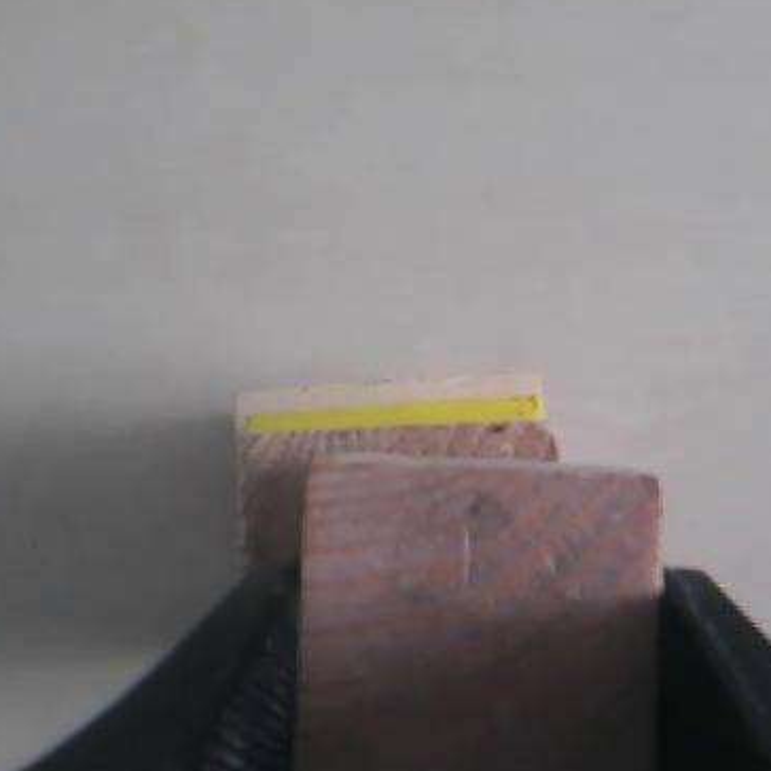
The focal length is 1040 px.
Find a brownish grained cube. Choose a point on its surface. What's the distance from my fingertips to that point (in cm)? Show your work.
Where the fingertips would meet: pixel (491, 643), depth: about 12.0 cm
Brownish grained cube: pixel (483, 592), depth: about 10.8 cm
Ahead = object depth - fingertip depth = 10.8 - 12.0 = -1.2 cm
Right of the fingertips: about -0.1 cm
Down from the fingertips: about -0.8 cm
Distance = sqrt(ahead^2 + right^2 + down^2) = sqrt((-1.2)^2 + (-0.1)^2 + (-0.8)^2) = 1.4 cm
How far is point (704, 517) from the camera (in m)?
0.34
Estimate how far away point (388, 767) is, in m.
0.08
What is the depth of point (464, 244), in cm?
34.8
